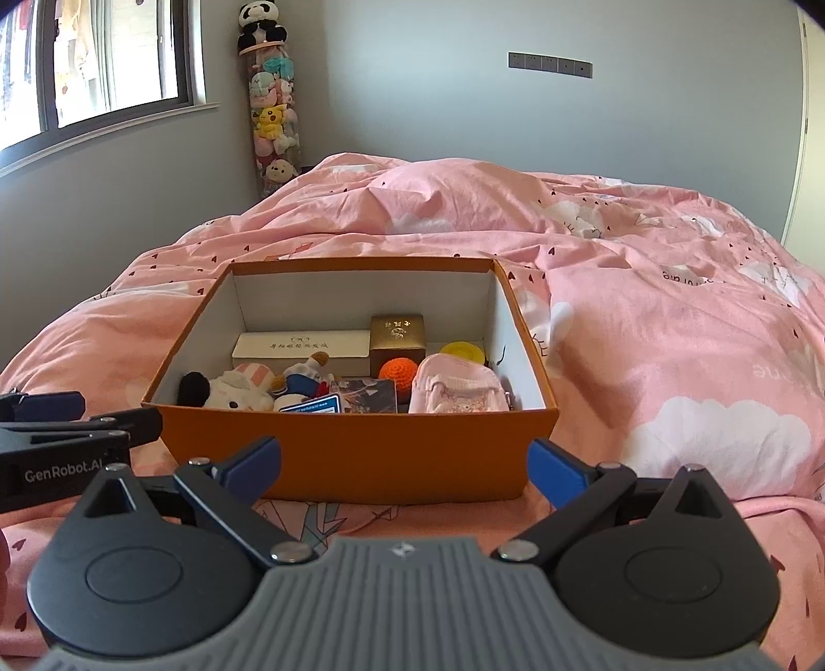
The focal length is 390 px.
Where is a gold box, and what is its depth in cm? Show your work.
Position in the image: (396, 336)
Opposite edges: (370, 346), (425, 345)
Apparent size = √((425 − 370)² + (346 − 345)²) = 55 px
Physical size ≈ 5.7 cm
Distance = focal length × physical size / apparent size = 390 × 5.7 / 55 = 40.4 cm
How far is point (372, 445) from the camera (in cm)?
25.0
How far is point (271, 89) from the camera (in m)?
1.66
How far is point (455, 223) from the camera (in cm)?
69.6
